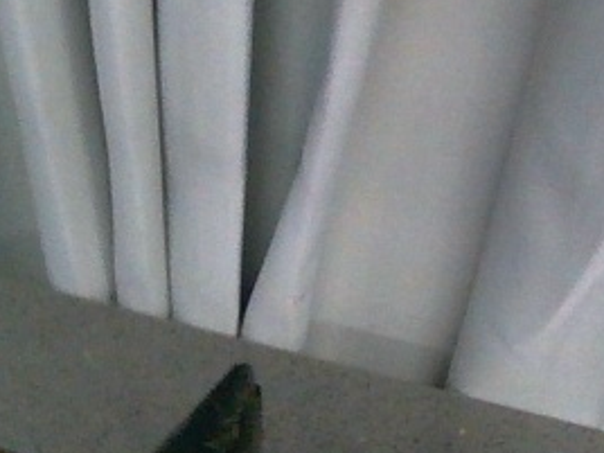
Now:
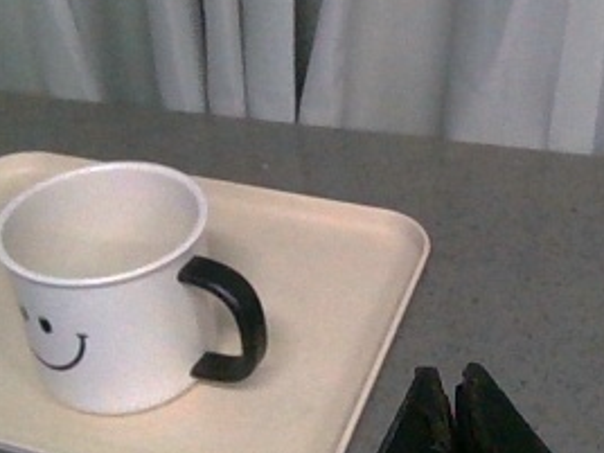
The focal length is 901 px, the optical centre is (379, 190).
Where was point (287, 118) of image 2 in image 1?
[226, 327]
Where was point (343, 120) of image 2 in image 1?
[308, 338]
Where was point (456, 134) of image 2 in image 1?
[470, 384]
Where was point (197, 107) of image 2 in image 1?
[97, 292]
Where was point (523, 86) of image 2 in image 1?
[582, 351]
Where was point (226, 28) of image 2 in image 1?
[139, 216]
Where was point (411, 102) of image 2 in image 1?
[409, 332]
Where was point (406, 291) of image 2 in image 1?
out of view
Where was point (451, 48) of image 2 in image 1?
[480, 281]
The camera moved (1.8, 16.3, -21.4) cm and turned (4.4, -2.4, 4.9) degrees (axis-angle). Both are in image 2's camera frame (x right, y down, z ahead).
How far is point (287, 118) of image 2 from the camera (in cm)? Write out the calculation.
Same point in image 1: (226, 327)
Lens distortion: small
Corrected for the turn = (226, 327) rotated by (-4.4, 2.4, -4.9) degrees = (278, 409)
Shift in y = 409 - 118 = 291 px
Pixels from centre = 409 - 190 = 219 px
Depth = (focal length × move down - pixels from centre × move ahead) / shift = (901 × 16.3 - 219 × (-21.4)) / 291 = (14686.3 - (-4686.6)) / 291 = 19372.9 / 291 = 66.6 cm
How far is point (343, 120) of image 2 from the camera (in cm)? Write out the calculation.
Same point in image 1: (308, 338)
Lens distortion: small
Corrected for the turn = (308, 338) rotated by (-4.4, 2.4, -4.9) degrees = (361, 414)
Shift in y = 414 - 120 = 294 px
Pixels from centre = 414 - 190 = 224 px
Depth = (focal length × move down - pixels from centre × move ahead) / shift = (901 × 16.3 - 224 × (-21.4)) / 294 = (14686.3 - (-4793.6)) / 294 = 19479.9 / 294 = 66.3 cm
